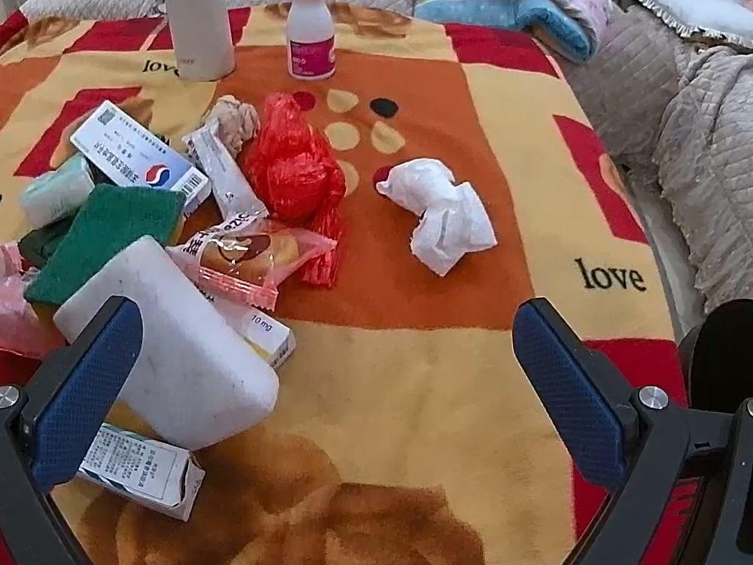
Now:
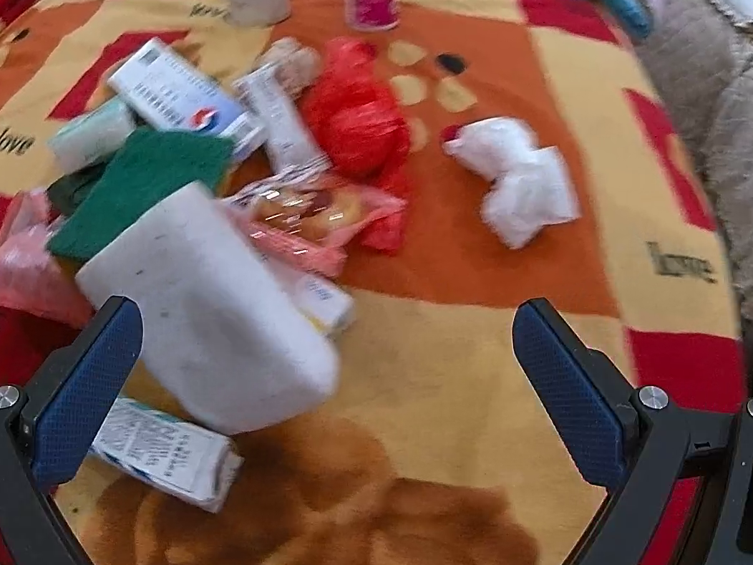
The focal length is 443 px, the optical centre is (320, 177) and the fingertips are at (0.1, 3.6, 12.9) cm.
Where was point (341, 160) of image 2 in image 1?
[278, 207]
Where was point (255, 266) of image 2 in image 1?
[205, 303]
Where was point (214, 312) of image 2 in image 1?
[171, 344]
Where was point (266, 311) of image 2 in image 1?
[215, 342]
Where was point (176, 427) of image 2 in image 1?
[144, 444]
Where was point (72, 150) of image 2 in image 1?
[40, 207]
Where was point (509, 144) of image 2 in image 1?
[430, 183]
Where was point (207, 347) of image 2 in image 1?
[167, 374]
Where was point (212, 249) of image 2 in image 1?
[167, 290]
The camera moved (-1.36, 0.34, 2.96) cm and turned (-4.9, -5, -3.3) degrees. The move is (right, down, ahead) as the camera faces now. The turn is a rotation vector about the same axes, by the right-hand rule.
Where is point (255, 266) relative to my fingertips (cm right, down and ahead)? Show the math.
In image 1: (205, 303)
Lens distortion: too large to triangulate
Estimated depth ≈ 14.4 cm
Right of the camera = (x - centre x) * depth / focal length = (255 - 320) * 14.4 / 443 = -2.1 cm
Down from the camera = (y - centre y) * depth / focal length = (266 - 177) * 14.4 / 443 = 2.9 cm
Offset = (right, down, depth) - fingertips = (-2.1, 2.9, 14.4) - (0.1, 3.6, 12.9) = (-2.2, -0.7, 1.5) cm
Between the fingers? no
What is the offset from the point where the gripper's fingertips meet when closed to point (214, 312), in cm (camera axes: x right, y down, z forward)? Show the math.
In image 1: (171, 344)
Lens distortion: too large to triangulate
Estimated depth ≈ 13.0 cm
Right of the camera ≈ -3.3 cm
Down from the camera ≈ 4.2 cm
Offset = (right, down, depth) - fingertips = (-3.3, 4.2, 13.0) - (0.1, 3.6, 12.9) = (-3.4, 0.6, 0.1) cm
Between the fingers? maybe
